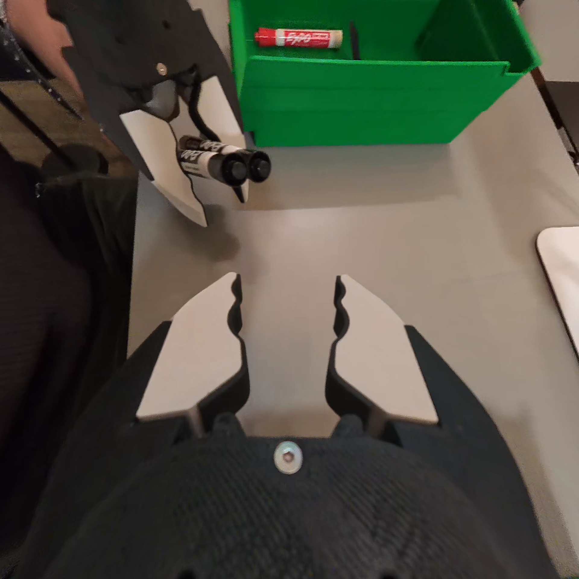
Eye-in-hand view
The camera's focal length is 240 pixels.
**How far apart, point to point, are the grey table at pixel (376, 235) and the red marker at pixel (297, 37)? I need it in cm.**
30.2 cm

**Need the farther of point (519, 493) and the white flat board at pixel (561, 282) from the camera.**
The white flat board at pixel (561, 282)

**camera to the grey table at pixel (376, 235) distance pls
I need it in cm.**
28.6 cm

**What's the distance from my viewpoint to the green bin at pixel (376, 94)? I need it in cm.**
24.5 cm

